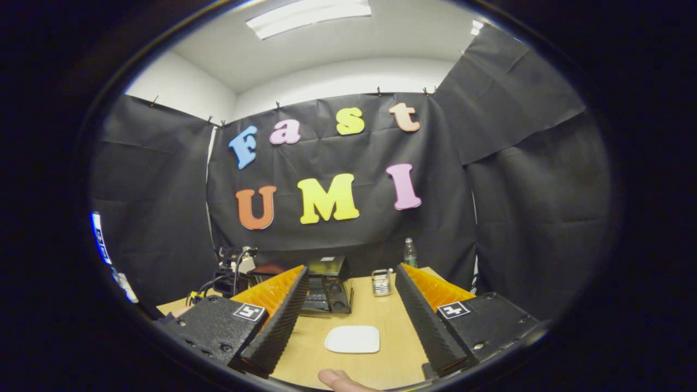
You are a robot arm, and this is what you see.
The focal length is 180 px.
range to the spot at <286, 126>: 118.2 cm
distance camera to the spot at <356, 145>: 111.1 cm
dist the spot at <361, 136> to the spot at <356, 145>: 9.1 cm
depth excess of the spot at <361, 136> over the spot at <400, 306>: 64.6 cm
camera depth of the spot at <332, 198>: 104.5 cm
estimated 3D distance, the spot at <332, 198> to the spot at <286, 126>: 75.5 cm
